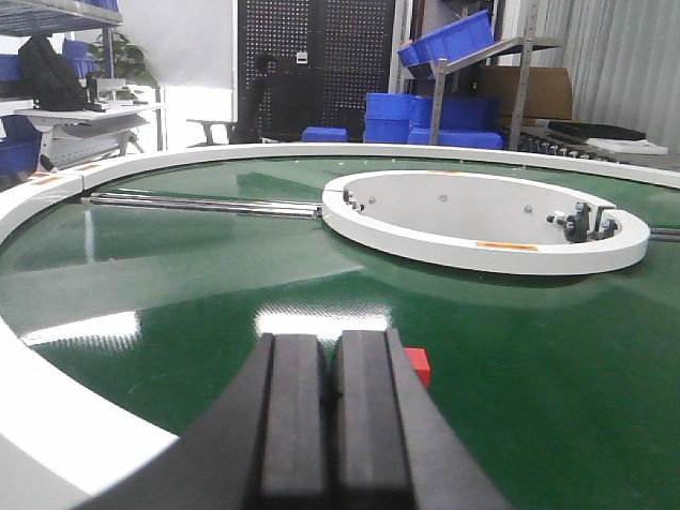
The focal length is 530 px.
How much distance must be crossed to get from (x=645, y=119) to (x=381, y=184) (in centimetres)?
250.6

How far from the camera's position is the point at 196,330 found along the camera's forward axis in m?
0.538

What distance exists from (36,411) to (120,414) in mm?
53

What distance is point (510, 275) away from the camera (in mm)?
742

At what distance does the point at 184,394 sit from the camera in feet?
1.429

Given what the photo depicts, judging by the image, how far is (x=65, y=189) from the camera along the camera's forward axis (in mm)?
1002

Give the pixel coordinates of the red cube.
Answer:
(418,368)

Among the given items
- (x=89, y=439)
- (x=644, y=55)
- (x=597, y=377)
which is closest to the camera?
(x=89, y=439)

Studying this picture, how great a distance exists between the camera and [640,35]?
3.127 m

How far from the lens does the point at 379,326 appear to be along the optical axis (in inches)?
22.57

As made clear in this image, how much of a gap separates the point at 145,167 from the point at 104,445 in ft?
3.600

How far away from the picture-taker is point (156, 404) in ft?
1.382

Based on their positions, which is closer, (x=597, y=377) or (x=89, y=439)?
(x=89, y=439)

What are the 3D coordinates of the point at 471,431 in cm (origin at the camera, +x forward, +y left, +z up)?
(41.3, -10.0, -13.4)

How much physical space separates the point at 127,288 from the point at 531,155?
146.9 centimetres

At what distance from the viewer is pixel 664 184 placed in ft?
4.909

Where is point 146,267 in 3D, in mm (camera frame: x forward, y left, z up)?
(701, 258, -16)

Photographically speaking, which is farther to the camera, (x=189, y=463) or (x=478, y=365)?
(x=478, y=365)
